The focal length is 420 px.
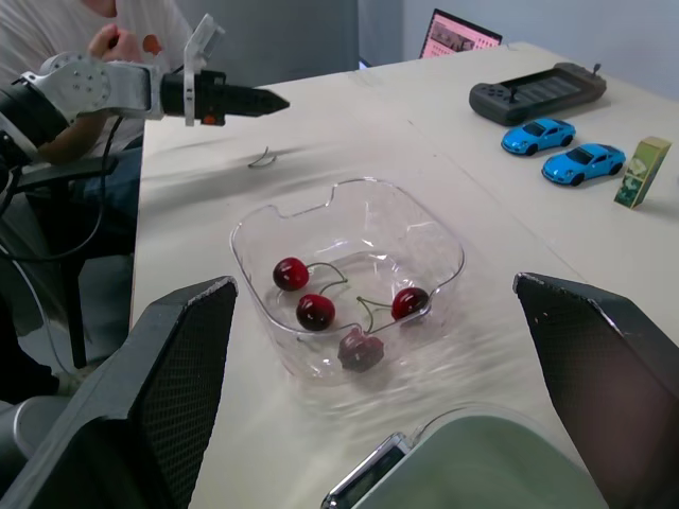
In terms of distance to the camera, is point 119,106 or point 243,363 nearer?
point 243,363

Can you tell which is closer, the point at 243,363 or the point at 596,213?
the point at 243,363

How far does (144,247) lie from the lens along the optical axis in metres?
0.45

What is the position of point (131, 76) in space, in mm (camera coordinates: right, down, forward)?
(-221, -196, 442)

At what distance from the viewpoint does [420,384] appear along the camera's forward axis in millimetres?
299

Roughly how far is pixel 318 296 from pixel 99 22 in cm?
89.1

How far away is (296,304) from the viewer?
366mm

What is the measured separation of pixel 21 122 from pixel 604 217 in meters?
0.59

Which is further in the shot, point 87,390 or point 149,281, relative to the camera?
point 149,281

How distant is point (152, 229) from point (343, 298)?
24.6 centimetres

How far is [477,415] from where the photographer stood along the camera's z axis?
187mm

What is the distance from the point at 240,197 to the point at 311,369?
25.8 cm

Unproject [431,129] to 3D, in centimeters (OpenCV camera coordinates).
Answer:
(13.6, -18.6, 59.5)

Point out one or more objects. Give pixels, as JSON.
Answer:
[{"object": "person", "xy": [116, 25]}]

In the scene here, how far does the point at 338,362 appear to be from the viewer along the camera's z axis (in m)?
0.32

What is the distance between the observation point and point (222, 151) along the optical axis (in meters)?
0.59

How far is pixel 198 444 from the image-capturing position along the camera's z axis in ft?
0.24

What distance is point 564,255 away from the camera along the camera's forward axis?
38.4cm
